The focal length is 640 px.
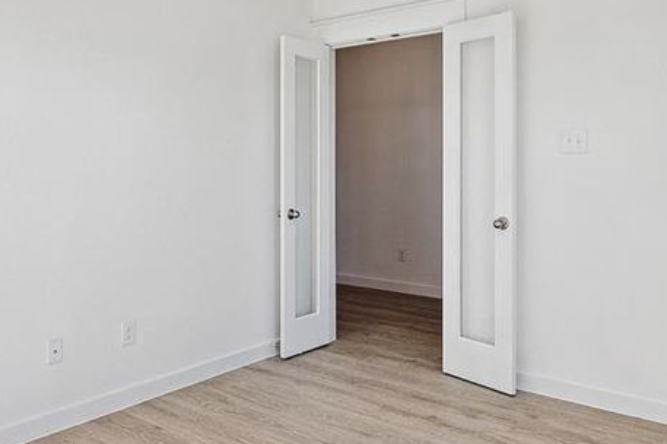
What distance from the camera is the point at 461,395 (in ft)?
11.7

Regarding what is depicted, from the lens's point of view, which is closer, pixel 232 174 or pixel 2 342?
pixel 2 342

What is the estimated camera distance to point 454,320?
12.7ft

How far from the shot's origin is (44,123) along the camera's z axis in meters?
2.83

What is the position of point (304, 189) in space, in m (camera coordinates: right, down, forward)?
(-0.21, -0.23, 4.29)

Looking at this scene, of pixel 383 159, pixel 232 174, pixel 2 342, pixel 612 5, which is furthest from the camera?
pixel 383 159

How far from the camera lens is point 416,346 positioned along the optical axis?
4453mm

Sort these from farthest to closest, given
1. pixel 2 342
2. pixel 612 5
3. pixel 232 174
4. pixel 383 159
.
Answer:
1. pixel 383 159
2. pixel 232 174
3. pixel 612 5
4. pixel 2 342

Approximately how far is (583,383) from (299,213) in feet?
6.23

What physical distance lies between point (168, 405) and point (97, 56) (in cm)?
181

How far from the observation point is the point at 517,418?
10.7 ft

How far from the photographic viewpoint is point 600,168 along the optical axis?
3.36 meters

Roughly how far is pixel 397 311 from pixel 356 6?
257cm

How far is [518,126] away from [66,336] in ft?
8.54

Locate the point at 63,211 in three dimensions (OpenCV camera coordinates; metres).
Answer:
(-1.28, -0.05, 2.94)

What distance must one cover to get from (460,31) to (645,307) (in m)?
1.74

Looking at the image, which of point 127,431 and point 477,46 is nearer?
point 127,431

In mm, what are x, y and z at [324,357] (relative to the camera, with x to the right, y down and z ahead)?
(-70, 857, 4194)

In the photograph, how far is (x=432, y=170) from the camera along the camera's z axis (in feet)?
19.8

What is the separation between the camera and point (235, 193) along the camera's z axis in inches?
153

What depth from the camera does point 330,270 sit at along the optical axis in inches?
174

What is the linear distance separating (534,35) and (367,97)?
3050 millimetres
